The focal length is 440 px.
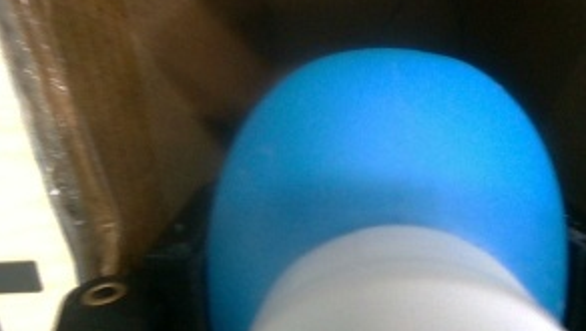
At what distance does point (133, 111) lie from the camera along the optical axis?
0.072 meters

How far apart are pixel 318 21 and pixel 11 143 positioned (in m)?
0.194

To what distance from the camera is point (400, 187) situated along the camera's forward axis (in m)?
0.069

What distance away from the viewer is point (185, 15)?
0.095 metres

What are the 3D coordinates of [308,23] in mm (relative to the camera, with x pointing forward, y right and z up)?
(208, 8, 67)

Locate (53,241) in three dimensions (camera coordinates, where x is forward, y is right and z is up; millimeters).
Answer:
(279, -148, -47)

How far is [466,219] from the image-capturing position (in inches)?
2.72

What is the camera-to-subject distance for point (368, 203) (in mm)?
70

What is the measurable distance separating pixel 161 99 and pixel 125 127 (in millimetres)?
13

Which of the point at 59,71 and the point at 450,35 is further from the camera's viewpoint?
the point at 450,35

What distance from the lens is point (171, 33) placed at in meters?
0.087

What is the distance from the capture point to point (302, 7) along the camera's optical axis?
0.207 m

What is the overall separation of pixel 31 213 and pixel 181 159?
23.6 cm

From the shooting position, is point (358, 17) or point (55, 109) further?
point (358, 17)

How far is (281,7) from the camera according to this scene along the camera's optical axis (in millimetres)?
208

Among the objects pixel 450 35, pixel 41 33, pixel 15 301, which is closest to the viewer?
pixel 41 33

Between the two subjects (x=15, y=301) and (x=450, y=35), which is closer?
(x=450, y=35)

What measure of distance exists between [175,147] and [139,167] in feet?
0.044

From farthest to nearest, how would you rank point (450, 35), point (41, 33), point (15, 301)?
point (15, 301) > point (450, 35) > point (41, 33)

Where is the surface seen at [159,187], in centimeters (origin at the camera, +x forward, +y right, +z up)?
(7.9, -2.3, -0.4)

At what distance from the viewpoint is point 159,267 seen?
0.073 meters

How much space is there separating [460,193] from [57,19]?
6.3 cm
